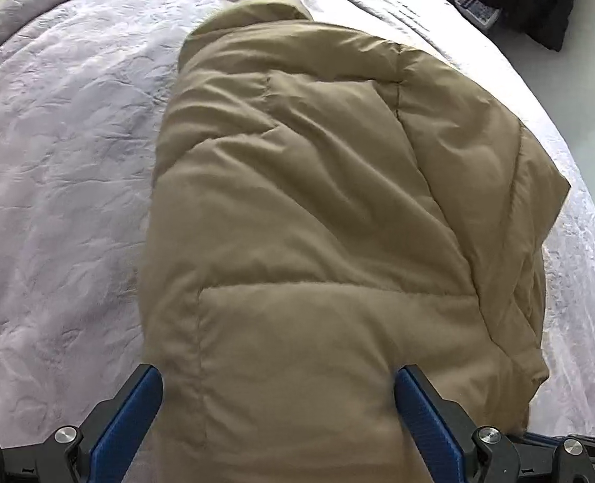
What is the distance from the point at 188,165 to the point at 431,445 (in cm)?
14.2

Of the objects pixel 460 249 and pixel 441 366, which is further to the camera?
pixel 460 249

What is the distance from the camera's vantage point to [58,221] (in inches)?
7.74

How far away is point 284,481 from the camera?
0.283 feet

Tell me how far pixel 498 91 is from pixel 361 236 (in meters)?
0.773

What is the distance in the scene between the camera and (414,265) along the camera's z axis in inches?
5.16

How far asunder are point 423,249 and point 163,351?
11.5 cm

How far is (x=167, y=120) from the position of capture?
0.520 ft

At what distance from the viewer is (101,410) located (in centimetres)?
7.5

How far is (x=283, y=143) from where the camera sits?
0.436 feet

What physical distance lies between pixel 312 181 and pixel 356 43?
96mm

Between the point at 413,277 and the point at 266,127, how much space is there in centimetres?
8.9

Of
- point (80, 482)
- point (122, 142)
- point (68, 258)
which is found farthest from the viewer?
point (122, 142)

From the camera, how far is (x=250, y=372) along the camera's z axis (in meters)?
0.101

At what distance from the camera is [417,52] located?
15.6 cm

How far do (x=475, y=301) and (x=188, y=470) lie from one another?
0.474 ft

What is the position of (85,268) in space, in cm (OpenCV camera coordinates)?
(-14.4, 1.5, 18.8)

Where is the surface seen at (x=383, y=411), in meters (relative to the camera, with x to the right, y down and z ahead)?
(0.031, 0.058, 0.100)

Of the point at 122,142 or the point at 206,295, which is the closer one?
the point at 206,295

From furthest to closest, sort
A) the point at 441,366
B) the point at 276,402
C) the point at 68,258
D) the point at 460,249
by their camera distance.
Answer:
1. the point at 68,258
2. the point at 460,249
3. the point at 441,366
4. the point at 276,402

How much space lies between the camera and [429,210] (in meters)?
0.138

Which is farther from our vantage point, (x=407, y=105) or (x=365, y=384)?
(x=407, y=105)

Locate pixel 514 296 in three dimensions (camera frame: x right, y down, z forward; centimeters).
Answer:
(12.5, 2.7, 15.4)
